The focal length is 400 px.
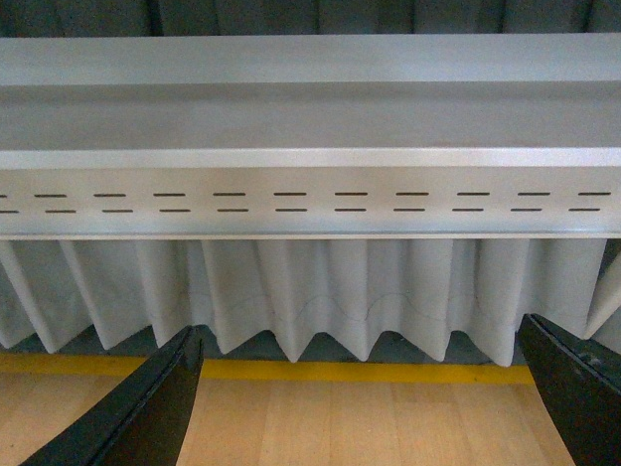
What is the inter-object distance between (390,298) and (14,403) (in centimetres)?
73.4

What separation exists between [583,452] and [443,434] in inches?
27.59

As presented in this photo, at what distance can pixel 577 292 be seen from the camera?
67.7 cm

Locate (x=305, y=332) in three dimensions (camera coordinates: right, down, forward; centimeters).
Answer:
(-1.0, 19.3, 76.4)

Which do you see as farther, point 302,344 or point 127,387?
point 302,344

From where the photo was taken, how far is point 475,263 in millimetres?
727

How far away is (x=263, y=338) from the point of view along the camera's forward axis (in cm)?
83.0

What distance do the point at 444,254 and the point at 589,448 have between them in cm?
62.7

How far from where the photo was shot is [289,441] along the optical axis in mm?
675

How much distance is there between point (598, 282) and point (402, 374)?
391 millimetres

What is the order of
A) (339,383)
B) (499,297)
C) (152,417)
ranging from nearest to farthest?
1. (152,417)
2. (499,297)
3. (339,383)

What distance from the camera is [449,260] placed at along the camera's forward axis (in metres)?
0.678

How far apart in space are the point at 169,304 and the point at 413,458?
501mm

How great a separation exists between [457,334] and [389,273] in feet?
0.739

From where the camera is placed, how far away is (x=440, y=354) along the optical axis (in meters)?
0.734

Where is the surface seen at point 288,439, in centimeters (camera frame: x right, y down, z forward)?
(-3.8, 35.9, 67.8)

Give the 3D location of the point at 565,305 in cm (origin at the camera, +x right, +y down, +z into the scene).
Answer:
(44.5, 12.7, 68.1)

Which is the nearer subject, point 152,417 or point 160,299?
point 152,417

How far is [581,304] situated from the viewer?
676 millimetres

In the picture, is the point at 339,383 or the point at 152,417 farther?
the point at 339,383

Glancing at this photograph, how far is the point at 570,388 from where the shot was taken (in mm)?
80

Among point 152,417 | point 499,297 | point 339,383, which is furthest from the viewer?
point 339,383

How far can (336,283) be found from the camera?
72.2 centimetres
